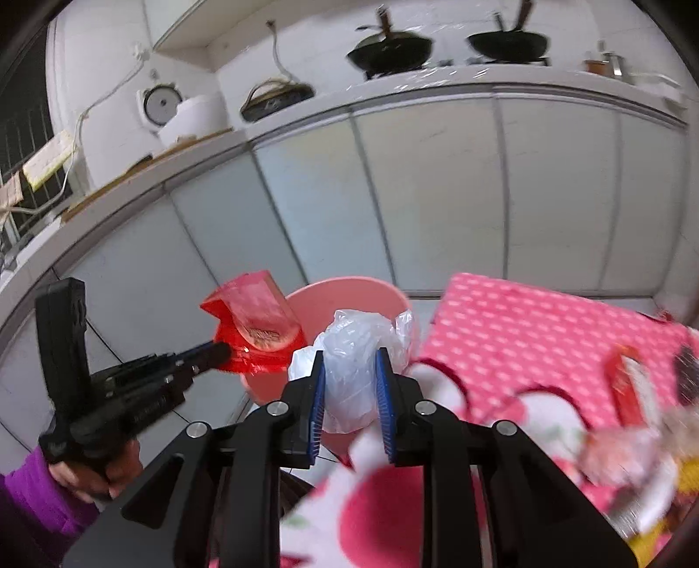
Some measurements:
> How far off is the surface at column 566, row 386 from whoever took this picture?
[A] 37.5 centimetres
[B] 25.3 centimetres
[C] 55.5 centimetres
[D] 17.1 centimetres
D
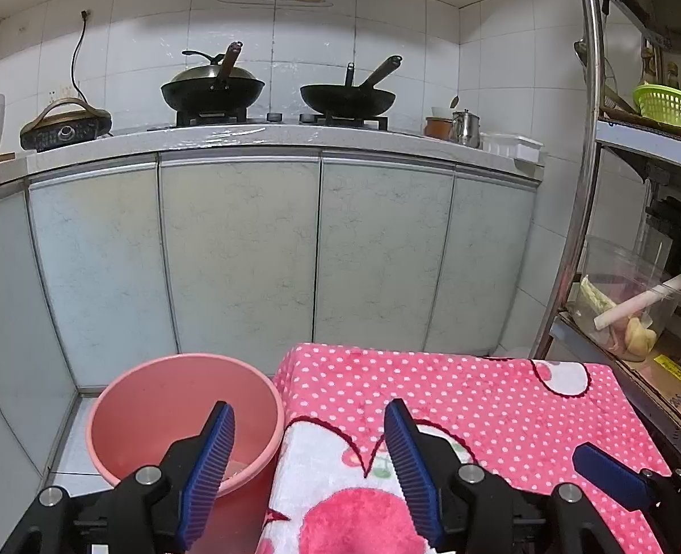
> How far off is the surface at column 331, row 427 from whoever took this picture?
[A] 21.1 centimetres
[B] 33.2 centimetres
B
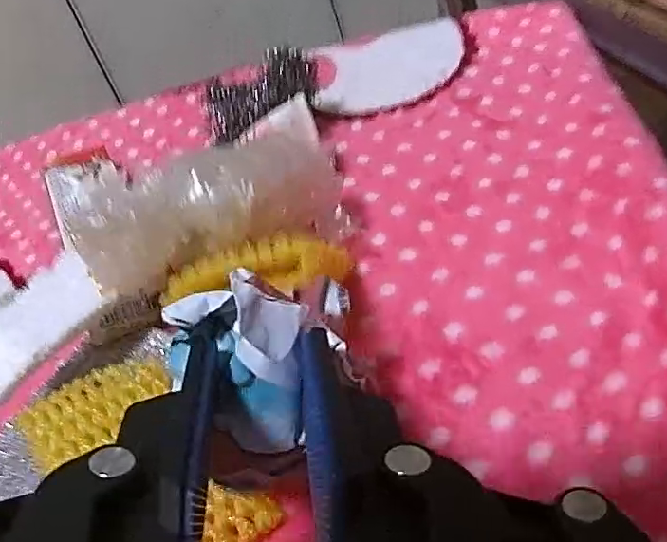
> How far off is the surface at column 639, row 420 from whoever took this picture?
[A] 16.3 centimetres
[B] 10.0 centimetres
A
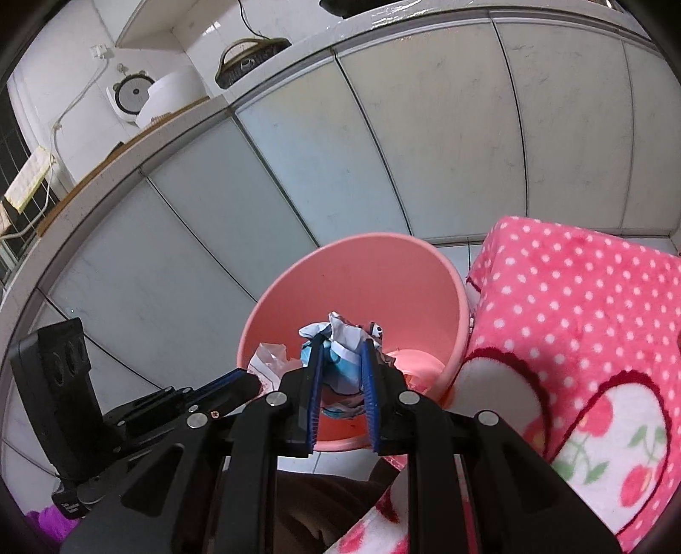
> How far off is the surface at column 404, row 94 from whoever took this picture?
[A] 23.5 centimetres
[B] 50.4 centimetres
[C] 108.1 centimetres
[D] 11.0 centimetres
B
